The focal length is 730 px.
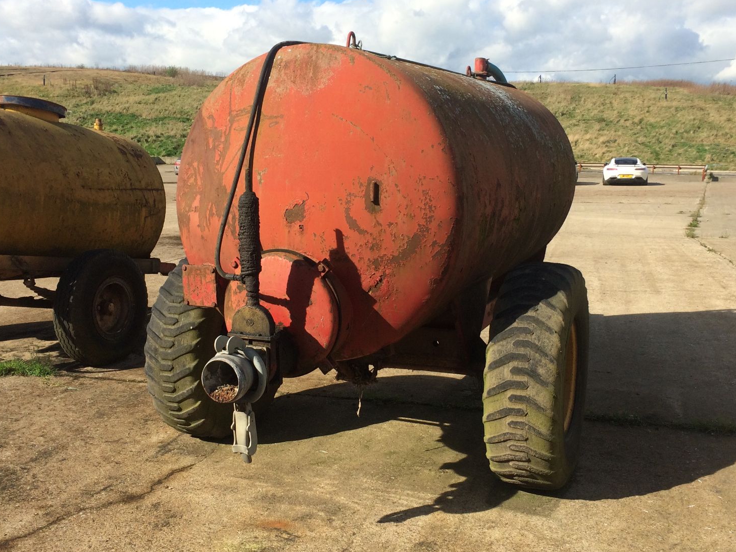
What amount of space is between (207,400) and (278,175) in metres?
1.54

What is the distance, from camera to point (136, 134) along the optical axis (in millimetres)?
47634

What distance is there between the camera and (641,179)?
32179 millimetres

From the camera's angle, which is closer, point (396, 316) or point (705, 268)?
point (396, 316)

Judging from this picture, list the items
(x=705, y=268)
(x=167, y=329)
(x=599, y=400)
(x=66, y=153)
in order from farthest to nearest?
(x=705, y=268)
(x=66, y=153)
(x=599, y=400)
(x=167, y=329)

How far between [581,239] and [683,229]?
3.24 meters

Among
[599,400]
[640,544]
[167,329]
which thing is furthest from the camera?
[599,400]

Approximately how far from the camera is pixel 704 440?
4.56 m

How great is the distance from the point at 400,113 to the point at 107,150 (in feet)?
15.9

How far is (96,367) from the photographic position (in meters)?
6.36

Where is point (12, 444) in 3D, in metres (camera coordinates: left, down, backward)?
(2.22, 1.05, -4.57)

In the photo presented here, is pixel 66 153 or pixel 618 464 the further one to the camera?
pixel 66 153

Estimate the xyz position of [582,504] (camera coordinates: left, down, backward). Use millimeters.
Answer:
(-1090, 1164, -3689)

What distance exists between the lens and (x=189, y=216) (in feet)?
12.6

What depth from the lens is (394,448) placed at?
176 inches

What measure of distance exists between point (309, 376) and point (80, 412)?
1804 mm

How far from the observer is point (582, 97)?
61.1 m

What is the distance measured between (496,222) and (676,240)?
11.6 m

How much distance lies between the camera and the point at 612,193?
90.6 ft

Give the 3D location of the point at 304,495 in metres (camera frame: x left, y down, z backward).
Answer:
(0.33, 1.15, -3.80)

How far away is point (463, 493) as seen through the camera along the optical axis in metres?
3.82

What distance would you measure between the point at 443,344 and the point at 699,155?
49.0m

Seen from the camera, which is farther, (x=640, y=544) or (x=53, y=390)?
(x=53, y=390)
